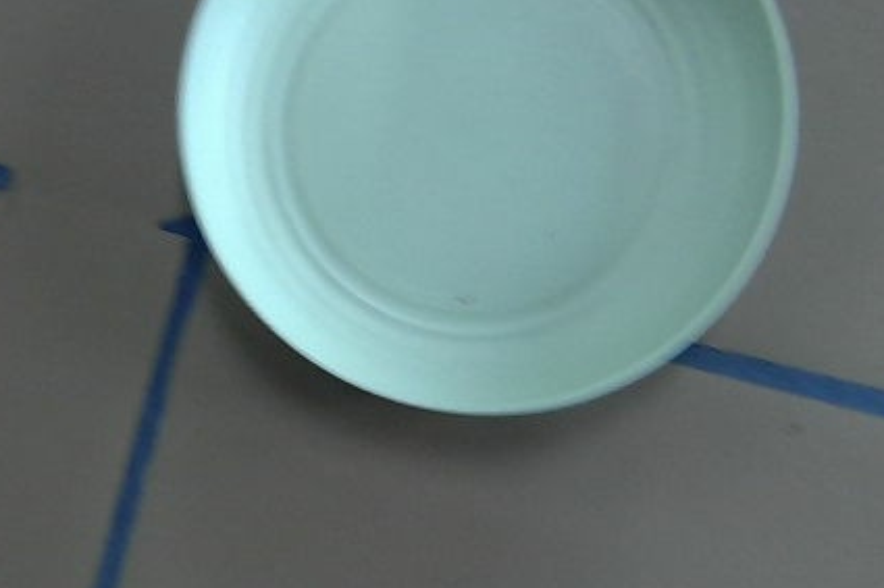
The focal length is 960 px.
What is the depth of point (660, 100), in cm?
37.1
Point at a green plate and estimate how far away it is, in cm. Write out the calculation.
Location: (491, 100)
Edges: (179, 121), (795, 121)
Span in the image = 795 − 179 = 616 px
Physical span ≈ 22.9 cm
Distance from the camera = focal length × physical span ÷ span in the image = 960 × 22.9 ÷ 616 = 35.7 cm
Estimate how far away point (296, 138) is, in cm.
39.4
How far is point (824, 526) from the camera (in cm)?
36.3
